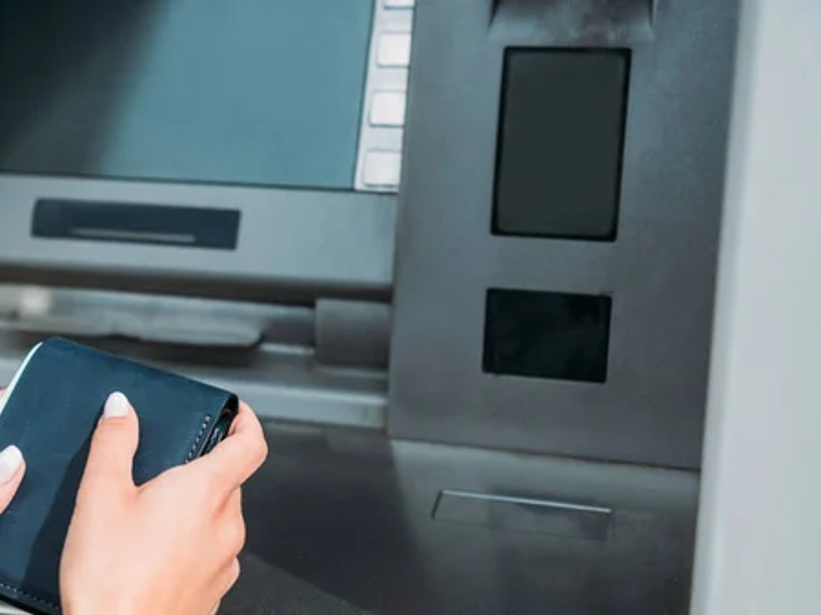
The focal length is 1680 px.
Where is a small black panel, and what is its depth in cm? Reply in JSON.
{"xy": [137, 224], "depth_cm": 96.2}
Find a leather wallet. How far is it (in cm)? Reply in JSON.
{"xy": [62, 452], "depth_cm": 71.8}
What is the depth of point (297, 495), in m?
0.872
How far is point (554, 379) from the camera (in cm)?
89.4
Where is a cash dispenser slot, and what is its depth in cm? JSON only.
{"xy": [148, 319], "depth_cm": 97.7}
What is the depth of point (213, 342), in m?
0.947
